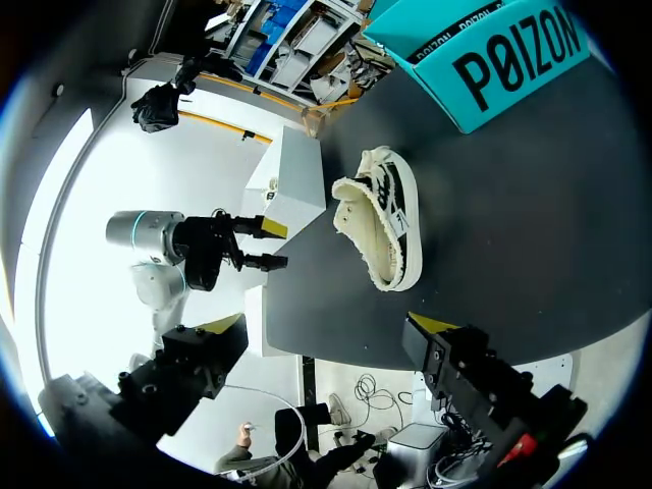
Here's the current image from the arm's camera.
Input: I'd like to know the width of the shoe at (382, 220).
a) 6.3 cm b) 29.7 cm c) 13.7 cm d) 64.5 cm
Output: c
Input: please estimate depth for the shoe at (382, 220)
a) 101.9 cm b) 53.7 cm c) 28.3 cm d) 193.7 cm
Output: c
